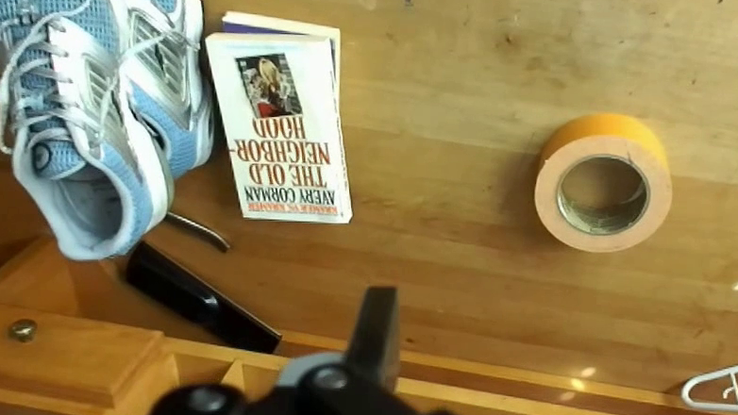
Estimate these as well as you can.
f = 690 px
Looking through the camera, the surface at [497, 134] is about sixty-four centimetres away.
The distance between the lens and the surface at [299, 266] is seventy-eight centimetres.
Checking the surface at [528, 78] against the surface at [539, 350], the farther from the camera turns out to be the surface at [539, 350].
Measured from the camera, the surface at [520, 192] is sixty-six centimetres away.
